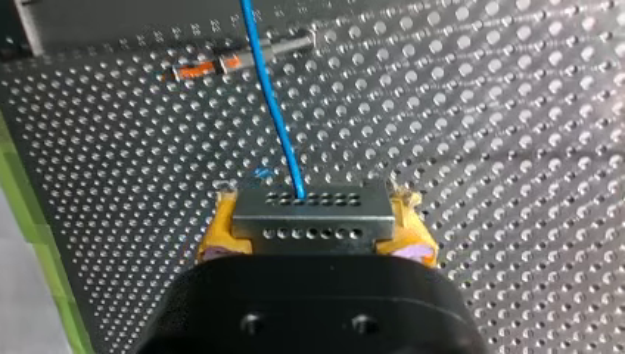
Question: Camera-wise, the spot at pixel (550, 114) or the metal connector at (314, 217), which is closer?
Answer: The metal connector at (314, 217)

Question: How far are the perforated table at (478, 111) and the spot at pixel (65, 102) from each other? In m, please.
Answer: Around 0.408 metres

Question: Any idea how far the spot at pixel (186, 216) is from the metal connector at (314, 217)? In m, please.
Answer: Around 0.381 metres

Question: The spot at pixel (550, 114) and the spot at pixel (383, 30): distance? In m, please.
Answer: Around 0.138 metres

Question: Based on this photo, what's the distance between the spot at pixel (322, 64) and the spot at pixel (333, 273)? In m, please.
Answer: Around 0.305 metres

Question: Can you tell how far the spot at pixel (322, 64) is from the camera? In m, please.
Answer: Around 0.366 metres

Question: Give the depth of the perforated table at (478, 111) relative to the camera. In m, please.
Answer: Around 0.341 metres

Question: i need the depth for the spot at pixel (65, 102)
In m, please.
Answer: Around 0.467 metres

